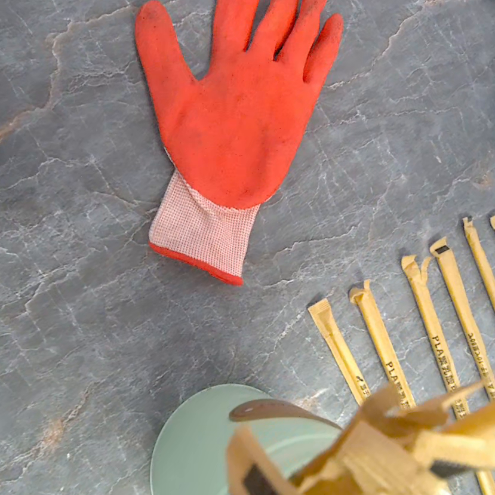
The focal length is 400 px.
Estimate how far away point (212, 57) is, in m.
0.282
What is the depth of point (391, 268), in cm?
31.4
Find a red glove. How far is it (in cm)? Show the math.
Location: (231, 117)
Opposite edges: (143, 68), (303, 134)
Span in pixels = sqrt((303 - 143)**2 + (134 - 68)**2) = 173 px
Physical span ~ 11.6 cm
Depth = focal length * physical span / span in pixels = 400 * 11.6 / 173 = 26.8 cm
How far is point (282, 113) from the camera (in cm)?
28.3
